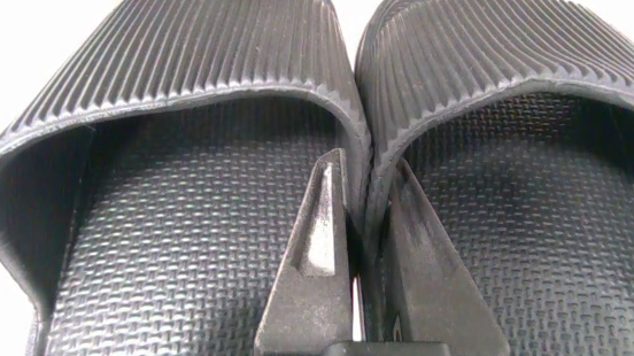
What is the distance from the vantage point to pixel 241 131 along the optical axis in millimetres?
152

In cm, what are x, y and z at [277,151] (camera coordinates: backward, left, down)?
(-15.0, 1.5, -1.1)

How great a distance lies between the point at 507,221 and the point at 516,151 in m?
0.031

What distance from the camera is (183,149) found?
0.149m

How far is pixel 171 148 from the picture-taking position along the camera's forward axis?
5.86 inches

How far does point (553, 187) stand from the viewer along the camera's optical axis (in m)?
0.146

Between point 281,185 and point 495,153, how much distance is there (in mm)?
88

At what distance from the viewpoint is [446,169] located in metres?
0.149

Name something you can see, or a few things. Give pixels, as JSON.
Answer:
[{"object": "black slippers", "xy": [198, 216]}]

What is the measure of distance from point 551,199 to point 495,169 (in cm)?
2.4

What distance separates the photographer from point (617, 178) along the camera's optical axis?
0.144 meters

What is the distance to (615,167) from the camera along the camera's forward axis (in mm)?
143

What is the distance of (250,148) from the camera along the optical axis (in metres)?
0.151

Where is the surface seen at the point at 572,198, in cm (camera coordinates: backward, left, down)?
(-14.4, -10.2, 0.8)

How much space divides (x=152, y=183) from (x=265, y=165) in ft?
0.138
